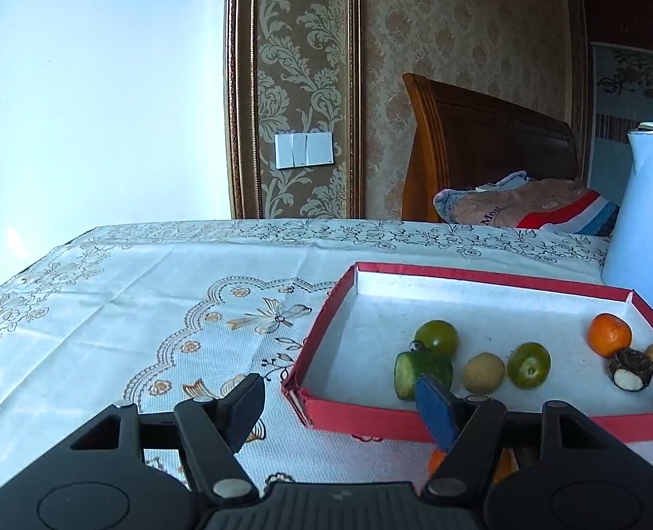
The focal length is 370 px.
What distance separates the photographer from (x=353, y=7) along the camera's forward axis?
87.7 cm

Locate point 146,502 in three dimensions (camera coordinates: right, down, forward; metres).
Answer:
(-0.032, 0.041, 0.049)

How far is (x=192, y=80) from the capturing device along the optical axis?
74.4 cm

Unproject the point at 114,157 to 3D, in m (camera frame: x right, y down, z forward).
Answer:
(-0.493, -0.257, 0.726)

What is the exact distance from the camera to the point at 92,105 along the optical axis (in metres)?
0.651

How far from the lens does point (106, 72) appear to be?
2.098 feet

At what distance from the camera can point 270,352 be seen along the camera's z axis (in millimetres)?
283

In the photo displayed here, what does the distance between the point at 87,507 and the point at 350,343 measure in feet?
0.837

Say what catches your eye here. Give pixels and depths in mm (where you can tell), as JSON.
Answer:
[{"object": "red-rimmed tray", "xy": [557, 404]}, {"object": "orange mandarin", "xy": [609, 334], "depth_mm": 238}, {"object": "folded blanket", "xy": [516, 202], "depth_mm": 1124}]

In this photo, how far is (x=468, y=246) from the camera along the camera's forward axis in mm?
504

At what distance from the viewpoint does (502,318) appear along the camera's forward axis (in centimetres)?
31.7

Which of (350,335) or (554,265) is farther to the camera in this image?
(554,265)

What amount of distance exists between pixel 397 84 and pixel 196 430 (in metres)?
1.268

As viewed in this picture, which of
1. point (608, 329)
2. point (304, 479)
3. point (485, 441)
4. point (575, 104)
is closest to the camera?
point (485, 441)

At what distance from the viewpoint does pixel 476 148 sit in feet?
4.273

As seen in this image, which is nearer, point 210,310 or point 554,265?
point 210,310

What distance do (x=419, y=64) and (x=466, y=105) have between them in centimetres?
25.7

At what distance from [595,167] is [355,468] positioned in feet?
12.272
